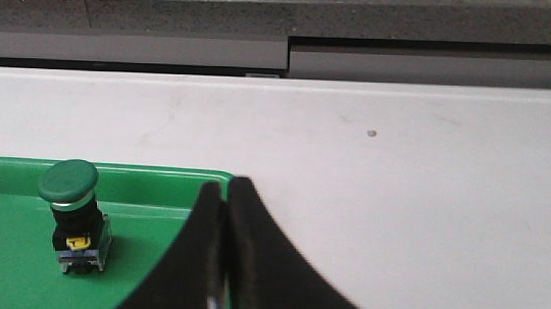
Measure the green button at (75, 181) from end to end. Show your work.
Actual span ≈ 3.7 cm
Edge pixels: (39, 181), (96, 181)
Apparent span = 96 - 39 = 57 px
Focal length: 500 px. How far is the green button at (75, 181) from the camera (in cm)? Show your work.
Depth = focal length · actual span / apparent span = 500 · 3.7 / 57 = 32.5 cm
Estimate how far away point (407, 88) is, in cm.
54.0
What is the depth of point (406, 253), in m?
0.36
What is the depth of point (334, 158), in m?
0.45
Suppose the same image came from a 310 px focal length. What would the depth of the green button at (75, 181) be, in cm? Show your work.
Depth = focal length · actual span / apparent span = 310 · 3.7 / 57 = 20.1 cm
